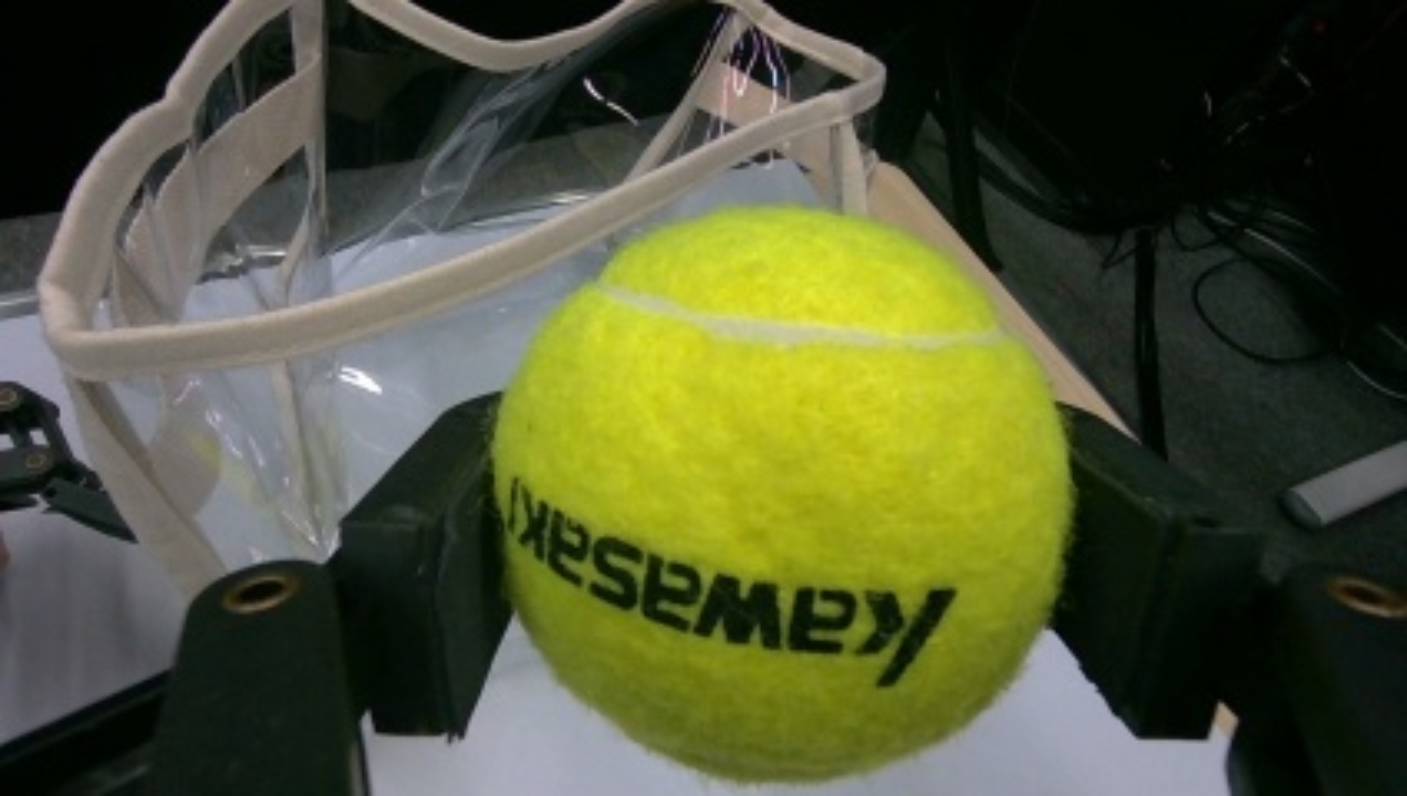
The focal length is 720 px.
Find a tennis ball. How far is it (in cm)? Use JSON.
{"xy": [784, 465], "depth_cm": 6.2}
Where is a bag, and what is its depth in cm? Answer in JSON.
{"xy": [313, 320], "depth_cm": 13.5}
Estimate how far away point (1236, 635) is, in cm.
7.0
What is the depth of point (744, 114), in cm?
36.3
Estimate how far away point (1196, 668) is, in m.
0.071
